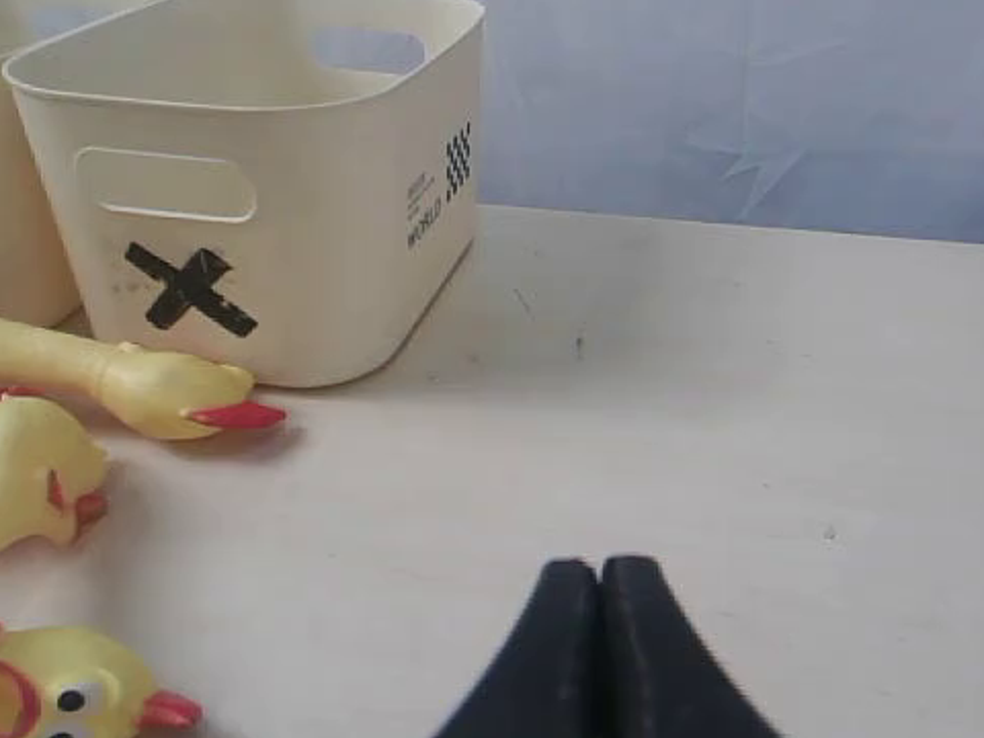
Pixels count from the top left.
sideways offset the rubber chicken located at <62, 691> vs gripper Answer: Relative to the jaws, the side-to-side position of the rubber chicken located at <62, 691> is 15.0 cm to the left.
What depth would a depth sensor at the camera report for the rubber chicken located at <62, 691>? Answer: Along the camera's viewing axis, the rubber chicken located at <62, 691> is 28.6 cm out.
